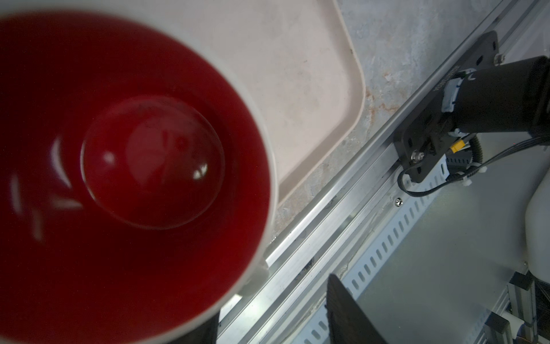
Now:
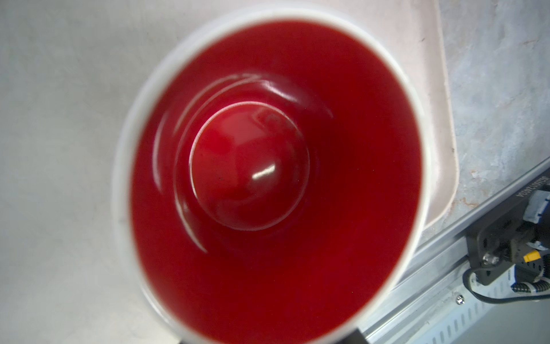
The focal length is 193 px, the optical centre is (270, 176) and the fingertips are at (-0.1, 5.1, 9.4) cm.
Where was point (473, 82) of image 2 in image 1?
out of view
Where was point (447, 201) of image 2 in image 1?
[359, 109]
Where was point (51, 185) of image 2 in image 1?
out of view
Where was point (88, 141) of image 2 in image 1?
out of view
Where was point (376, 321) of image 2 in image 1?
[324, 243]
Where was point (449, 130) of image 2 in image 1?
[342, 30]
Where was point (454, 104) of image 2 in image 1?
[345, 2]
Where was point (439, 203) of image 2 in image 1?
[353, 114]
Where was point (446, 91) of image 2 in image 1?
out of view
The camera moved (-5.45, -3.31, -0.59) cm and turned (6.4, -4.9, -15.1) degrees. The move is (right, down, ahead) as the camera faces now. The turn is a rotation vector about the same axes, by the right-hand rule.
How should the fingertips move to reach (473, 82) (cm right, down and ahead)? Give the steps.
Same point in image 1: out of view, so can't triangulate
Estimated depth ≈ 17.4 cm
Right of the camera ≈ 18.3 cm
Down from the camera ≈ -7.9 cm
Offset = (right, down, depth) - fingertips = (18.3, -7.9, 17.4) - (-0.1, 5.1, 9.4) = (18.4, -13.0, 8.0) cm
Between the fingers? no
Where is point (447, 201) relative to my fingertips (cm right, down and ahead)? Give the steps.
Same point in image 1: (359, 109)
Lens distortion: small
With the camera's turn undone = (359, 109) rotated by (-6.4, 4.9, 15.1) degrees = (389, 157)
Parallax in x = 389 - 447 = -58 px
Pixels from centre = 389 - 270 = 119 px
Depth = (focal length × move right - pixels from centre × move ahead) / parallax = (193 × (-5.45) - 119 × (-0.59)) / (-58) = (-1051.85 - (-70.21)) / (-58) = -981.64 / (-58) = 16.9 cm
Right of the camera ≈ 15.6 cm
Down from the camera ≈ 2.0 cm
Offset = (right, down, depth) - fingertips = (15.6, 2.0, 16.9) - (-0.1, 5.1, 9.4) = (15.7, -3.1, 7.5) cm
Between the fingers? no
